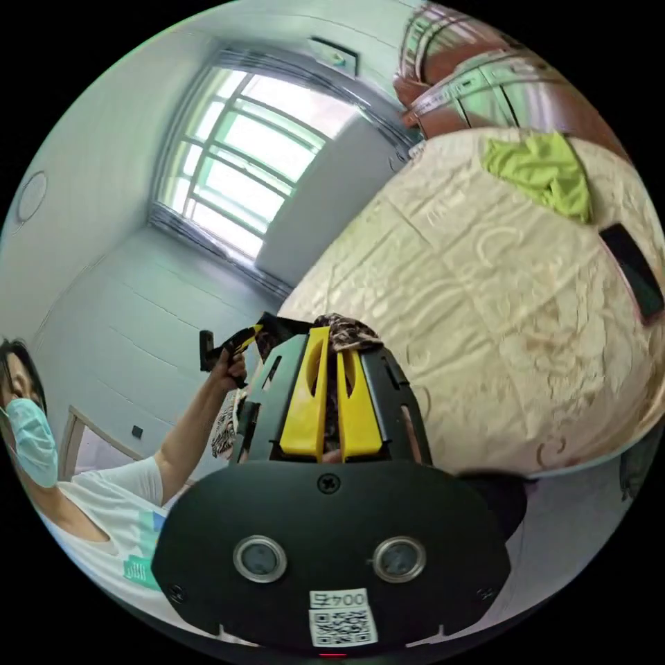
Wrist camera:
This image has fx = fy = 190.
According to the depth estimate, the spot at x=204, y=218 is 2.30 metres from the camera.
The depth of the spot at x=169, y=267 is 2.16 metres.
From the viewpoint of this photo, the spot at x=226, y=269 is 2.79 metres away.
